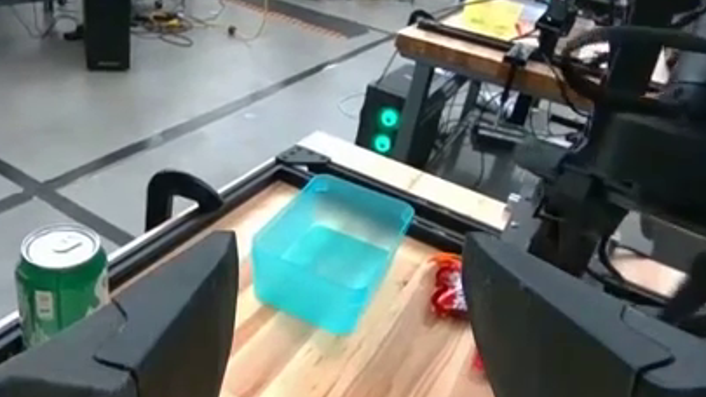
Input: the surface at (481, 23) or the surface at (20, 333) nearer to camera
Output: Between the surface at (481, 23) and the surface at (20, 333), the one more in the foreground is the surface at (20, 333).
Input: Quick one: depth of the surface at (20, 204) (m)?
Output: The camera is separated from the surface at (20, 204) by 2.03 m.
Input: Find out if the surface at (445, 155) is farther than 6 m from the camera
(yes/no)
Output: no
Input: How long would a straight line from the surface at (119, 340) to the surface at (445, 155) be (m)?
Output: The real-world distance between the surface at (119, 340) and the surface at (445, 155) is approximately 2.72 m.
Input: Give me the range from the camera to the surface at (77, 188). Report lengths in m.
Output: The depth of the surface at (77, 188) is 2.20 m.
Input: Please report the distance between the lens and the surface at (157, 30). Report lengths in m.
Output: From where the picture was taken, the surface at (157, 30) is about 4.11 m away.
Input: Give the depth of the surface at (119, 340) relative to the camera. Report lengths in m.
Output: The camera's distance to the surface at (119, 340) comes out to 0.06 m.
